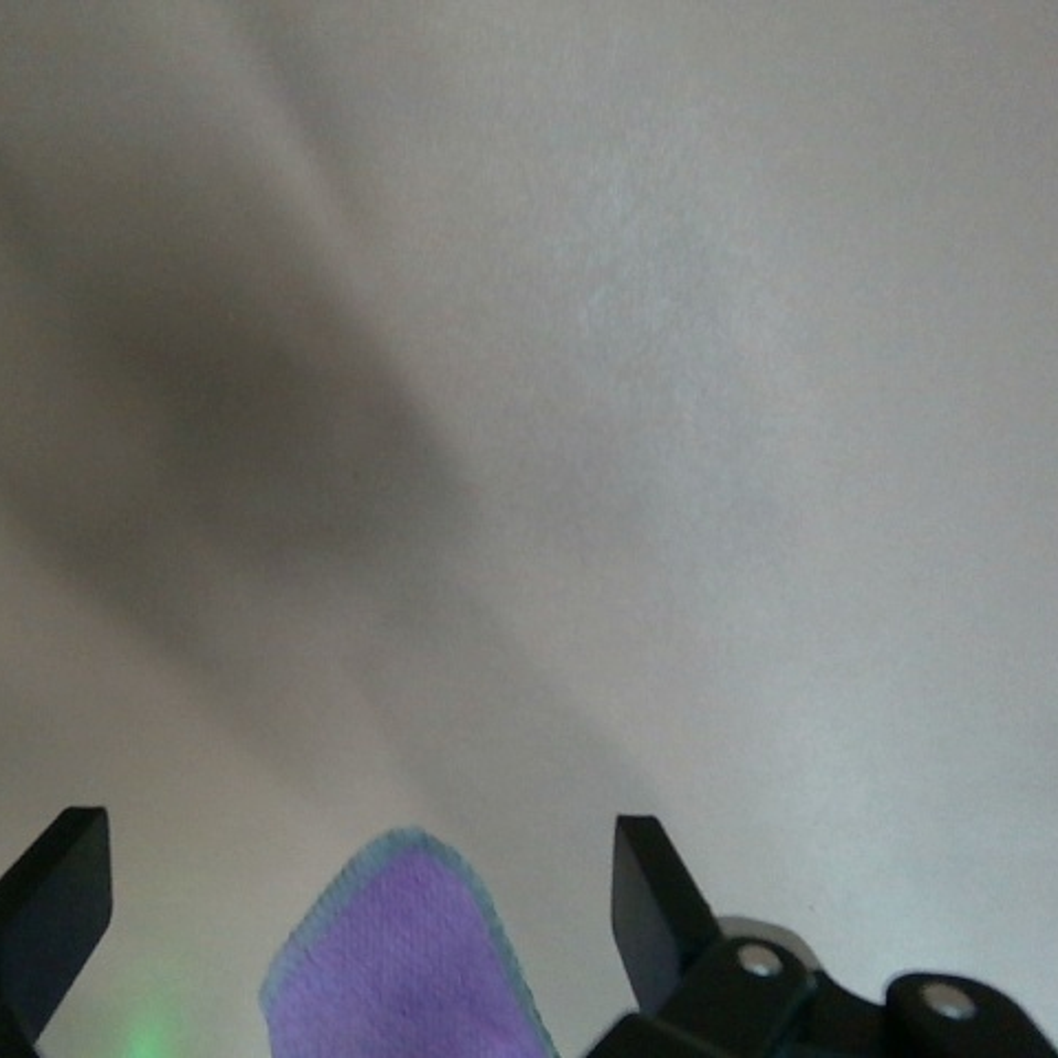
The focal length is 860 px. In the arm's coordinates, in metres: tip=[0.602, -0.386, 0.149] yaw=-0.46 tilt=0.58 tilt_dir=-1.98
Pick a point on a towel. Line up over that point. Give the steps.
Towel: pixel (397, 968)
Spot straight below the gripper: (364, 449)
Gap right in the picture ≈ 0.005 m
Gap up in the picture ≈ -0.013 m
Picture right, in the arm's axes = (cos(yaw), sin(yaw)) = (cos(-0.46), sin(-0.46)) = (0.896, -0.444)
Picture up, in the arm's axes = (-sin(yaw), cos(yaw)) = (0.444, 0.896)
Move = gap right × picture right + gap up × picture up = 0.005 × (0.896, -0.444) + (-0.013) × (0.444, 0.896) = (-0.001, -0.014) m
Target = tip + move = (0.602, -0.386) + (-0.001, -0.014) = (0.601, -0.400) m
Length of the move = √((-0.001)² + (-0.014)²) = 0.014 m
Already lined up (within 0.02 m)? 0.014 < 0.02, so yes
